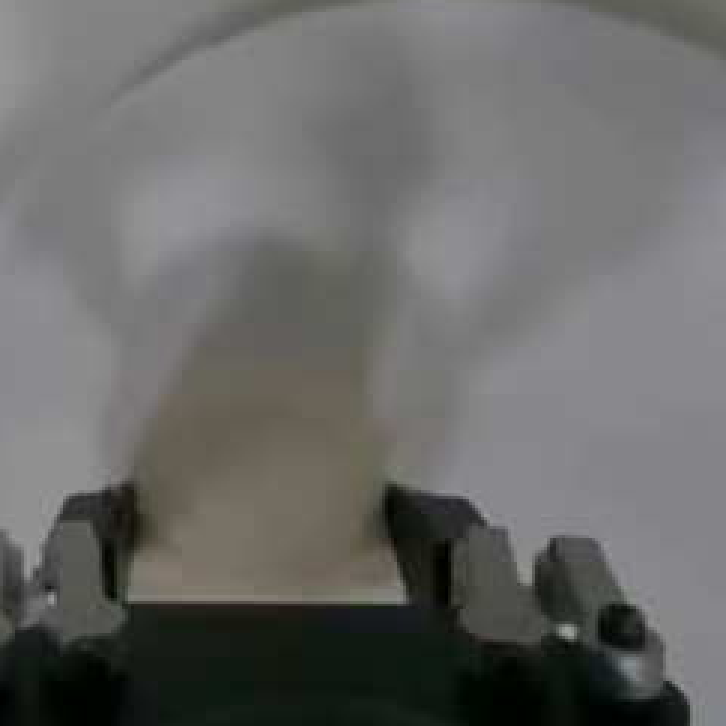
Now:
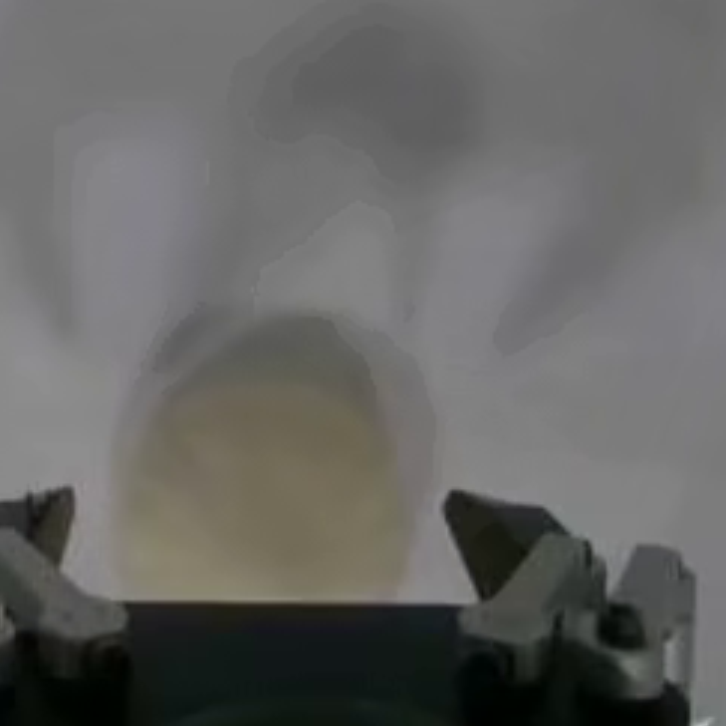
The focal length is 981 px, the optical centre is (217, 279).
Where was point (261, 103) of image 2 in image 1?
[366, 409]
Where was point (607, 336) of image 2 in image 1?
[707, 633]
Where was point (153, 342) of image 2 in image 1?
hidden
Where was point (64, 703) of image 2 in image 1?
on the gripper
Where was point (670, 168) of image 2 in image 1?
out of view
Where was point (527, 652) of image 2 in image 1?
on the gripper
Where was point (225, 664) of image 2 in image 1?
on the gripper
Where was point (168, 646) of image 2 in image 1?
on the gripper
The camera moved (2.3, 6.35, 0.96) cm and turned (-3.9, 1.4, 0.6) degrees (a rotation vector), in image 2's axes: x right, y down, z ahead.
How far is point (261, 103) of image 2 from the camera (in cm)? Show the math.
Same point in image 1: (366, 409)
Lens distortion: small
Without the rotation = (366, 409) rotated by (3.9, -1.4, -0.6) degrees = (342, 340)
Parallax in y = 340 - 103 = 237 px
Pixels from centre = 340 - 279 = 61 px
Depth = (focal length × move down - pixels from centre × move ahead) / parallax = (981 × 6.35 - 61 × 0.96) / 237 = (6229.35 - 58.56) / 237 = 6170.79 / 237 = 26.0 cm
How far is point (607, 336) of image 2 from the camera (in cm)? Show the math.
Same point in image 1: (707, 633)
Lens distortion: small
Without the rotation = (707, 633) rotated by (3.9, -1.4, -0.6) degrees = (671, 551)
Parallax in y = 551 - 336 = 215 px
Pixels from centre = 551 - 279 = 272 px
Depth = (focal length × move down - pixels from centre × move ahead) / parallax = (981 × 6.35 - 272 × 0.96) / 215 = (6229.35 - 261.12) / 215 = 5968.23 / 215 = 27.8 cm
